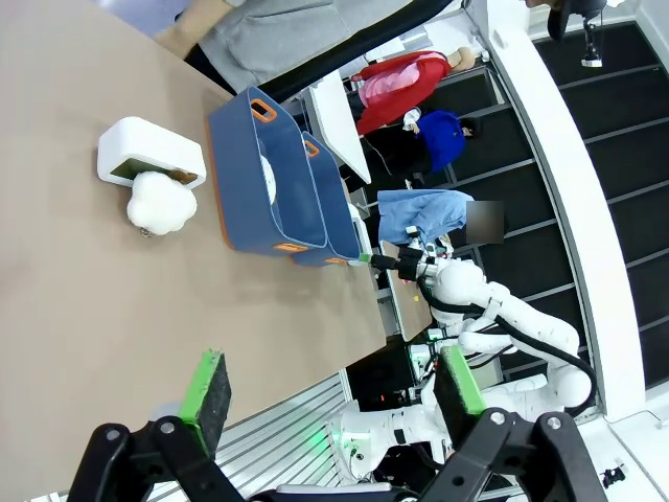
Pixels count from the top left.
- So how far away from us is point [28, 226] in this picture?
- 0.27m
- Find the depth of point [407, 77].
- 2.14m
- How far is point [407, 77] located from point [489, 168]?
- 1.37m
